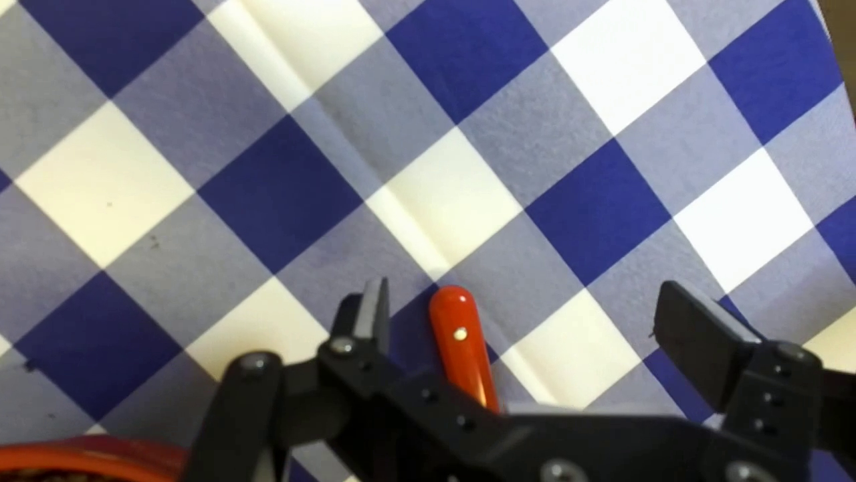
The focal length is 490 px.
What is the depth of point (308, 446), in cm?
19.0
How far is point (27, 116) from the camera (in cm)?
16.4
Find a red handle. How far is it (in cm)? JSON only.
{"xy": [453, 308], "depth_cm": 17.8}
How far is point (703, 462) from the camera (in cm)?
7.3
